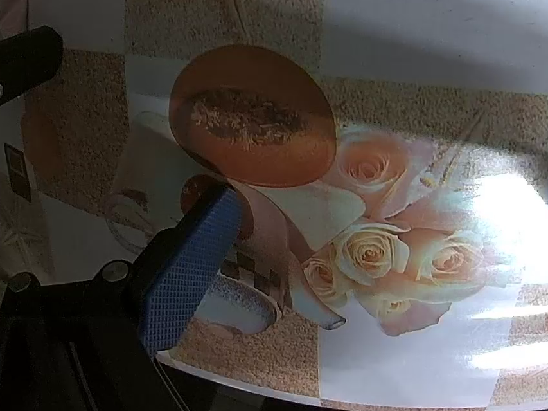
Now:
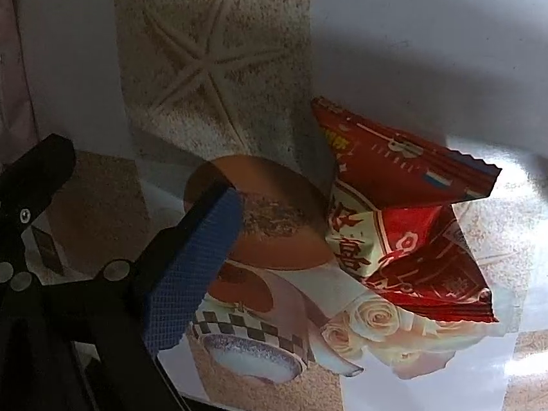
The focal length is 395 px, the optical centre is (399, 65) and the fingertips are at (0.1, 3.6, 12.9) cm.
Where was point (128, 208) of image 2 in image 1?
[108, 113]
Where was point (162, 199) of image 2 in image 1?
[146, 102]
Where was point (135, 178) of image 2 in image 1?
[121, 77]
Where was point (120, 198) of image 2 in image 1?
[101, 102]
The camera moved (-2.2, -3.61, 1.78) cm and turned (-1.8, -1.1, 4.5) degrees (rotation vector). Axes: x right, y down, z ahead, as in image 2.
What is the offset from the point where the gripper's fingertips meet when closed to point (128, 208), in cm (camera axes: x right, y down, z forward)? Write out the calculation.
In image 1: (108, 113)
Lens distortion: too large to triangulate
Estimated depth: about 11.3 cm
Right of the camera: about -10.0 cm
Down from the camera: about 5.2 cm
Offset = (right, down, depth) - fingertips = (-10.0, 5.2, 11.3) - (0.1, 3.6, 12.9) = (-10.1, 1.6, -1.6) cm
Between the fingers? no
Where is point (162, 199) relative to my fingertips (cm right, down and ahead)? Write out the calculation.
In image 1: (146, 102)
Lens distortion: too large to triangulate
Estimated depth: about 11.1 cm
Right of the camera: about -8.1 cm
Down from the camera: about 4.6 cm
Offset = (right, down, depth) - fingertips = (-8.1, 4.6, 11.1) - (0.1, 3.6, 12.9) = (-8.2, 1.0, -1.8) cm
Between the fingers? no
